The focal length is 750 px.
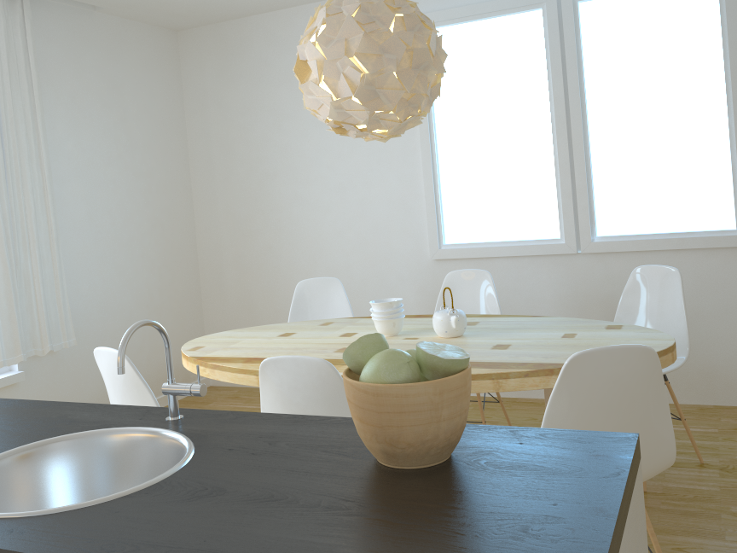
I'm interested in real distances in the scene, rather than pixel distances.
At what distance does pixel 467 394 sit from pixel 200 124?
15.7 ft

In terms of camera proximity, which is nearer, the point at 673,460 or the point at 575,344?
the point at 673,460

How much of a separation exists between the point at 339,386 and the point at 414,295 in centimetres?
280

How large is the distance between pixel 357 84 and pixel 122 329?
2.87 m

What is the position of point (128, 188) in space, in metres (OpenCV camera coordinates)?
(-1.63, -0.60, 5.05)

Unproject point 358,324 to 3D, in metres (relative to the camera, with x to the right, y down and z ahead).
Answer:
(-0.05, 0.23, 3.75)

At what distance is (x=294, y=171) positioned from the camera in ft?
17.4

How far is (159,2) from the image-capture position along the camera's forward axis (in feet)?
15.5

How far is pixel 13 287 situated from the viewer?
408cm

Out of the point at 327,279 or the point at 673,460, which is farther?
the point at 327,279

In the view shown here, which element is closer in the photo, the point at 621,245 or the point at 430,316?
the point at 430,316

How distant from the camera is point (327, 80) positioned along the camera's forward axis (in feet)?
9.57

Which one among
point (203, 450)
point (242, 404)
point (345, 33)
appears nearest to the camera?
point (203, 450)

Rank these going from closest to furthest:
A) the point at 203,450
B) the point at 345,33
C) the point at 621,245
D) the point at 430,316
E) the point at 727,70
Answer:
the point at 203,450, the point at 345,33, the point at 430,316, the point at 727,70, the point at 621,245

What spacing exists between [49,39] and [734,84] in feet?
13.0

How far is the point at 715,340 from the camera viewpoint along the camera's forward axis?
4340 millimetres

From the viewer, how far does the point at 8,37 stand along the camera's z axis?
162 inches

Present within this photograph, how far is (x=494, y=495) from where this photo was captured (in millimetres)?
1061

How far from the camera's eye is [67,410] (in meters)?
1.69

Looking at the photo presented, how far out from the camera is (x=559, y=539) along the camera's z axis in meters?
0.92

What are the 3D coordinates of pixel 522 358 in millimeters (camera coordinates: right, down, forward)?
(555, 294, 2772)

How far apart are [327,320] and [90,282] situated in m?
1.73

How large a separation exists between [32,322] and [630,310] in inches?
126
